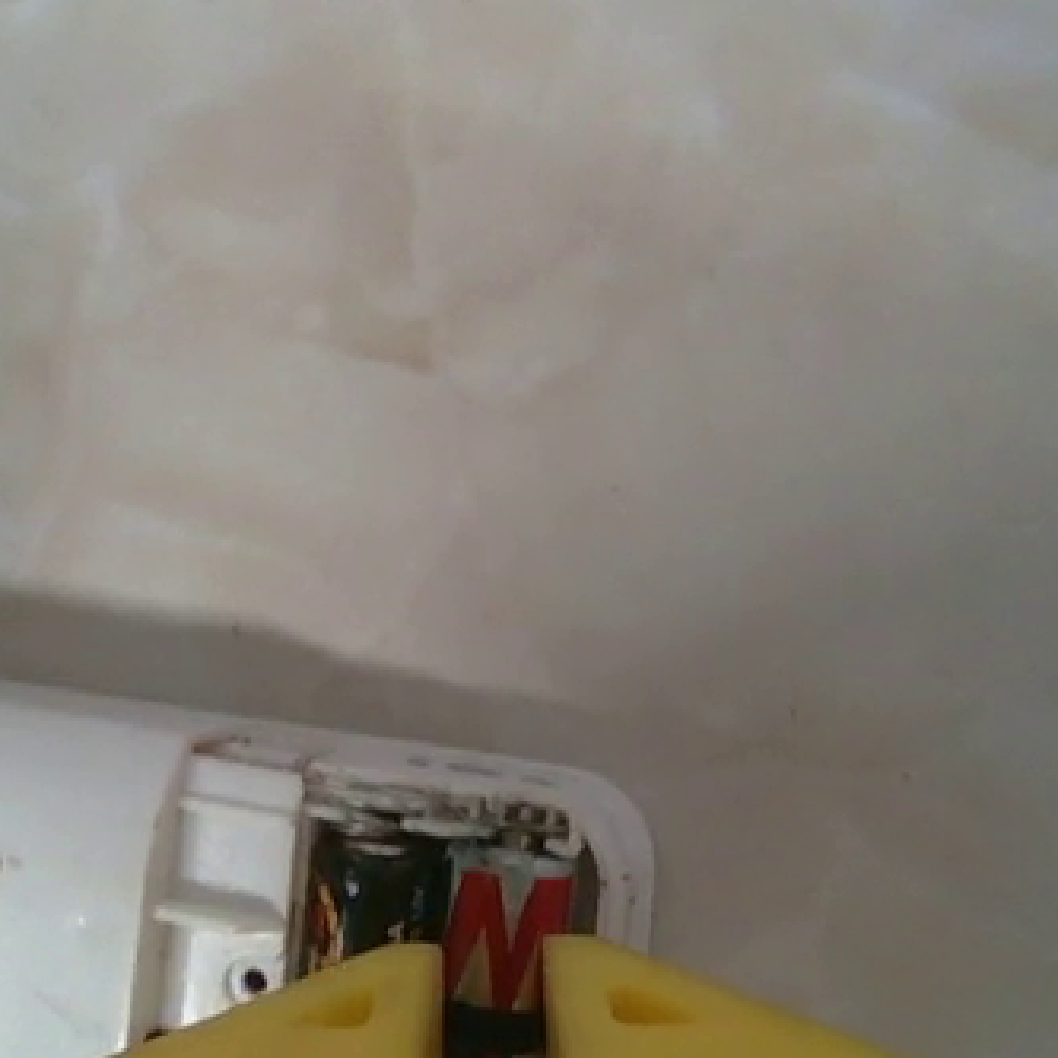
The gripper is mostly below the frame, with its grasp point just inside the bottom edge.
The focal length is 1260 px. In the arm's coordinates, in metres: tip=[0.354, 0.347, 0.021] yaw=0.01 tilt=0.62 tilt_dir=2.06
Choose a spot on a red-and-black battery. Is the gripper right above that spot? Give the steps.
Red-and-black battery: at (494, 954)
Spot straight below the gripper: (495, 1010)
Error right in the image: about -0.001 m
Error up in the image: about 0.004 m
Image right, in the arm's axes = (cos(yaw), sin(yaw)) = (cos(0.01), sin(0.01)) = (1.000, 0.010)
Image up, in the arm's axes = (-sin(yaw), cos(yaw)) = (-0.010, 1.000)
Move = error right * image right + error up * image up = -0.001 * (1.000, 0.010) + 0.004 * (-0.010, 1.000) = (-0.001, 0.004) m
New position = tip + move = (0.354, 0.347) + (-0.001, 0.004) = (0.353, 0.351) m
Length of the move = sqrt((-0.001)^2 + 0.004^2) = 0.004 m
Lined up (within 0.02 m)? 0.004 < 0.02, so yes
